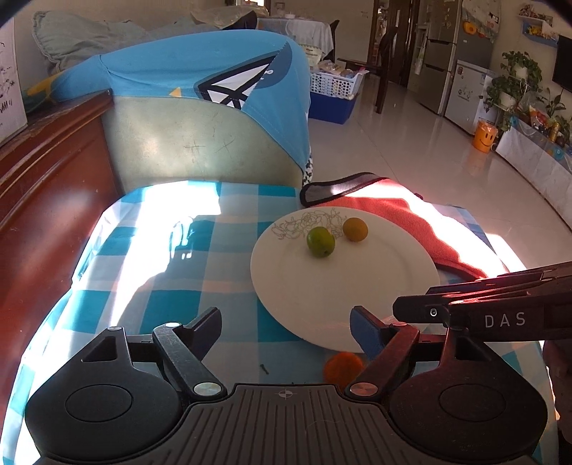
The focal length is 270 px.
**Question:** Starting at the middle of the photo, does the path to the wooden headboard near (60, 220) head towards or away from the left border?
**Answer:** towards

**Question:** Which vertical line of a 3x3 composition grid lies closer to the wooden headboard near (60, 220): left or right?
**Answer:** left

